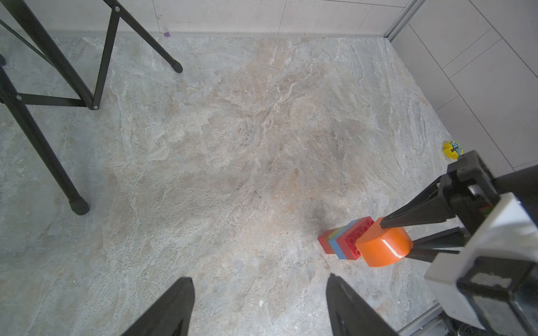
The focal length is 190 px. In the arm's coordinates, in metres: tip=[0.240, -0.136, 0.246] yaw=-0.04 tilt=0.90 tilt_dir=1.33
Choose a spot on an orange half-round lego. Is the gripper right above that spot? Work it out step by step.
Orange half-round lego: at (384, 245)
Where the gripper would land: (227, 270)
Error right in the image ≈ 0.179 m
Error up in the image ≈ 0.026 m
Image right, in the arm's axes = (cos(yaw), sin(yaw)) = (cos(-0.04), sin(-0.04)) = (0.999, -0.040)
Image up, in the arm's axes = (-sin(yaw), cos(yaw)) = (0.040, 0.999)
Move = error right × image right + error up × image up = 0.179 × (0.999, -0.040) + 0.026 × (0.040, 0.999) = (0.180, 0.019) m
Target = tip + move = (0.240, -0.136) + (0.180, 0.019) = (0.420, -0.117) m
Length of the move = √(0.180² + 0.019²) = 0.181 m
Lined up (within 0.02 m)? 0.181 ≥ 0.02, so no
